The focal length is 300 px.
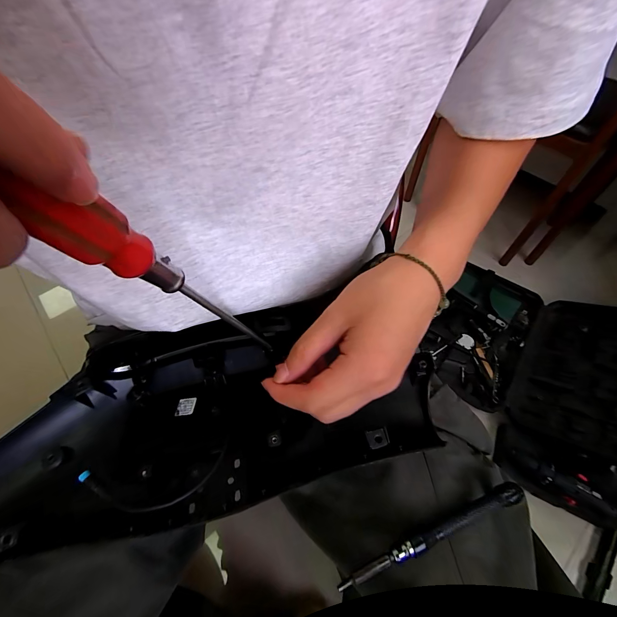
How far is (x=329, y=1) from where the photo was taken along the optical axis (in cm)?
12.7

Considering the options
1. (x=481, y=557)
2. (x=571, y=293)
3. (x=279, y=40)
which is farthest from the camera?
(x=571, y=293)

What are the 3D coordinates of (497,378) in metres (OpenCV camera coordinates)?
(0.480, 0.177, 0.770)

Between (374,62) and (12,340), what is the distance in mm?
2373

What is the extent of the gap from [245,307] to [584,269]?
1.370 meters

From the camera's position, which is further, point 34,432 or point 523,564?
point 34,432

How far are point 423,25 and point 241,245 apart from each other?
16.0 cm

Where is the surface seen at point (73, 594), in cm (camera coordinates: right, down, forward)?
(-17.0, 20.7, 21.9)

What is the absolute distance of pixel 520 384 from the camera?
29.64 inches

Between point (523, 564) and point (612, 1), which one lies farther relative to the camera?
point (523, 564)

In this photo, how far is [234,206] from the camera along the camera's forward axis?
0.206 m

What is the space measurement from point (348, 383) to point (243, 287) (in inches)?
4.47

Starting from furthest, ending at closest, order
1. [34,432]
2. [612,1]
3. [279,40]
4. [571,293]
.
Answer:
[571,293]
[34,432]
[612,1]
[279,40]

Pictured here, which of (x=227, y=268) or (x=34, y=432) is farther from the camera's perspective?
(x=34, y=432)

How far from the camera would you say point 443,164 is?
239mm

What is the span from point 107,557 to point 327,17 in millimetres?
373

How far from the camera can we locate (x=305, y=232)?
0.229 m

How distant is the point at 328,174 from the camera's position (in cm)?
19.9

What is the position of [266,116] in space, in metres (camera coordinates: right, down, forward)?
(-0.022, -0.102, 0.160)

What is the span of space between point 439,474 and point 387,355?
0.435ft

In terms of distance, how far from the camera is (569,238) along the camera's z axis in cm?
114.8

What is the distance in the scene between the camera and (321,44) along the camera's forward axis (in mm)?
140

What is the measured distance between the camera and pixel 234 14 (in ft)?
0.435
